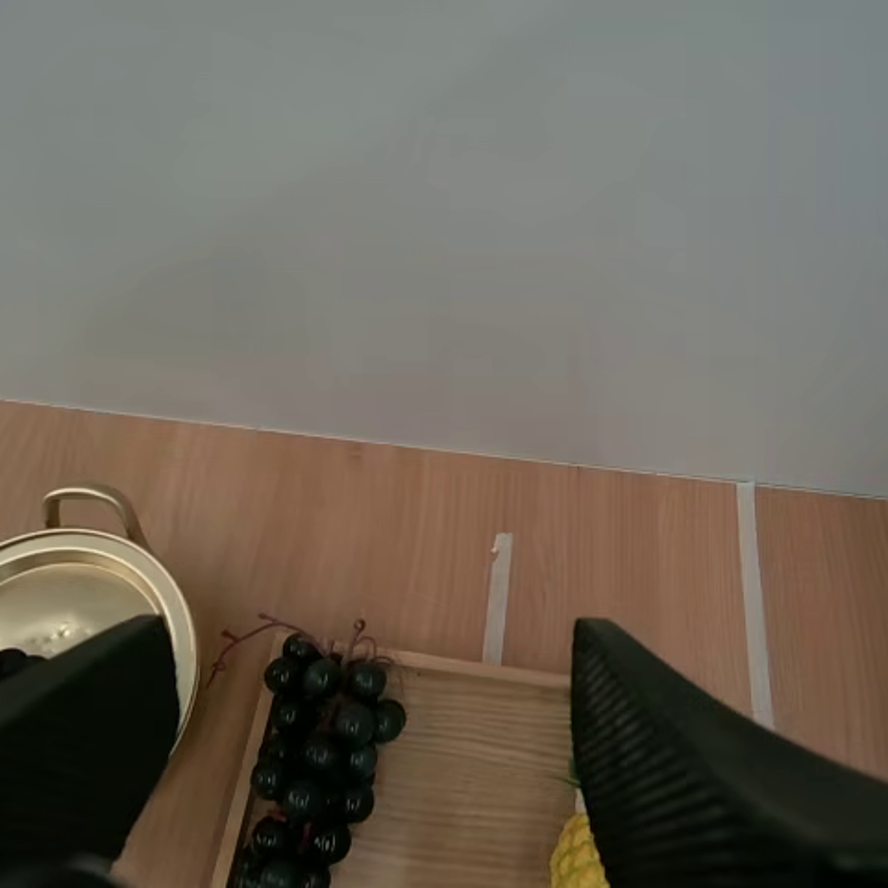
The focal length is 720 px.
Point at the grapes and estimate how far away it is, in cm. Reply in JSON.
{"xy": [309, 770], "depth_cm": 36.4}
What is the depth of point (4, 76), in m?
0.283
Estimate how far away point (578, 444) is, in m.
0.488
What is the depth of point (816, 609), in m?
0.456
